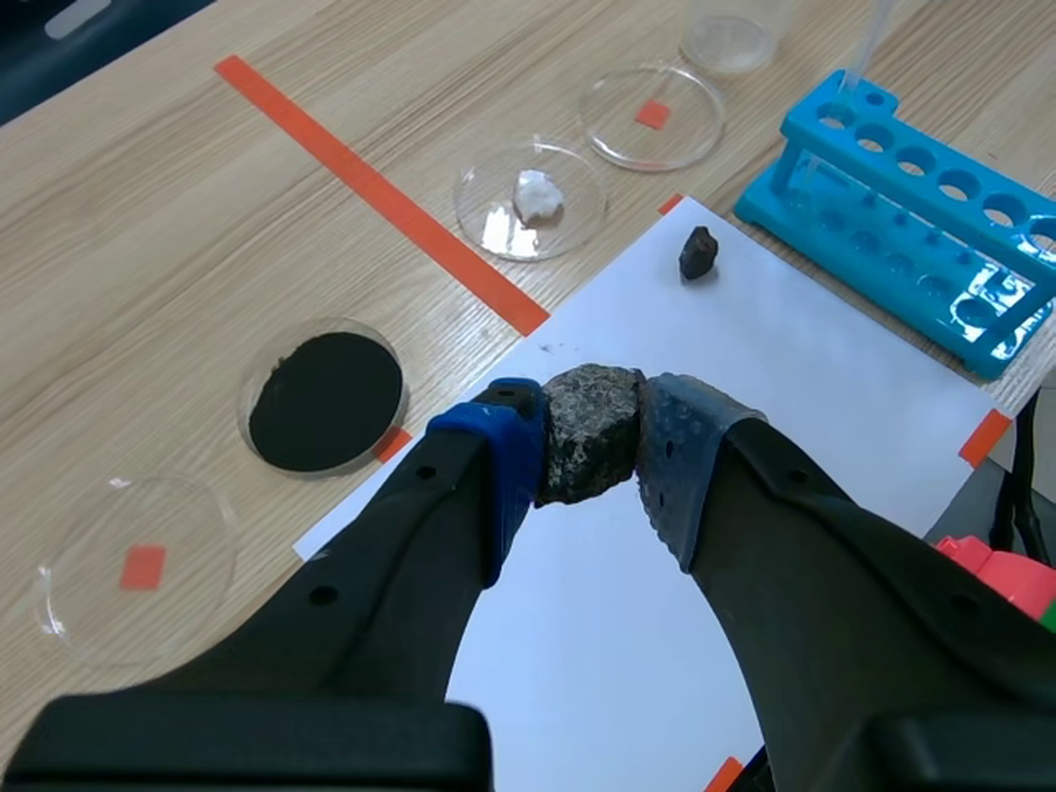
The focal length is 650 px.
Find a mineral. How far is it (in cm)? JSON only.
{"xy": [589, 421], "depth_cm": 13.7}
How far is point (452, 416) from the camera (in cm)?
11.8
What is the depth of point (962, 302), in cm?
32.7
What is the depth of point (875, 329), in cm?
34.0
